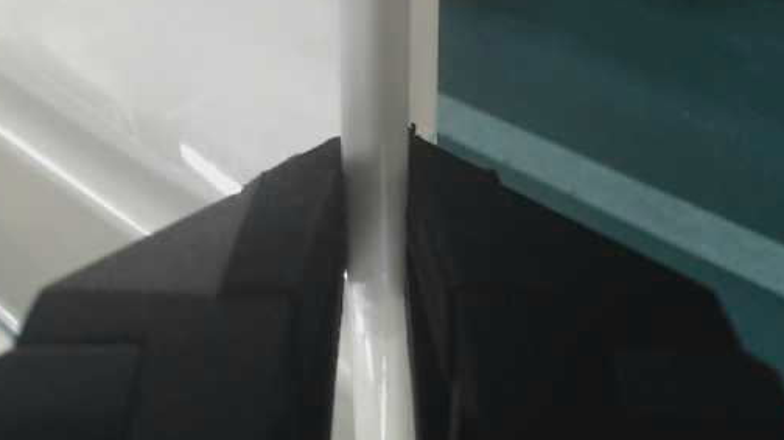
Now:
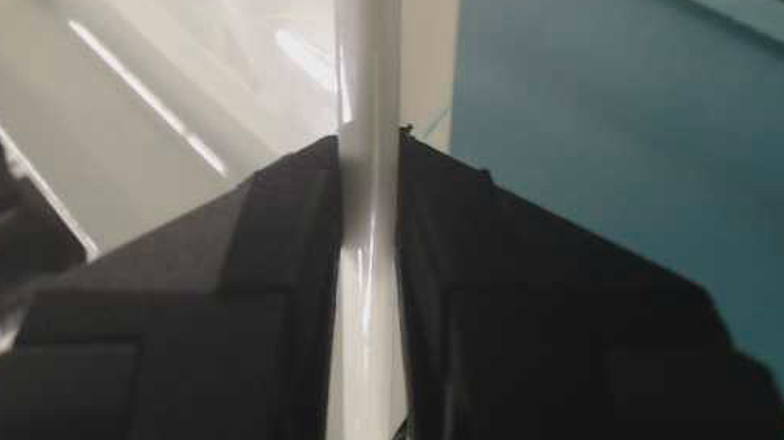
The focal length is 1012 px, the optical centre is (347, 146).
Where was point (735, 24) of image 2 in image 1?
[565, 191]
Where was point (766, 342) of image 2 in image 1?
out of view
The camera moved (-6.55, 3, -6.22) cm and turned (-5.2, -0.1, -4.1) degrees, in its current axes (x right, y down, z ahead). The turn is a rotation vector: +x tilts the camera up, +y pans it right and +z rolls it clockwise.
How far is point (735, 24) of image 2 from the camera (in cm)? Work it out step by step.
Match in image 1: (565, 191)
Lens distortion: small
With the camera's turn undone = (565, 191) rotated by (5.2, 0.1, 4.1) degrees = (566, 115)
Shift in x = 566 - 735 = -169 px
Pixels from centre = 566 - 347 = 219 px
Depth = (focal length × move right - pixels from centre × move ahead) / shift = (1012 × (-6.55) - 219 × (-6.22)) / (-169) = (-6628.6 - (-1362.18)) / (-169) = -5266.42 / (-169) = 31.2 cm
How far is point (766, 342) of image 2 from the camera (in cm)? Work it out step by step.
Match in image 1: out of view, so can't triangulate
Estimated depth ≈ 34.0 cm
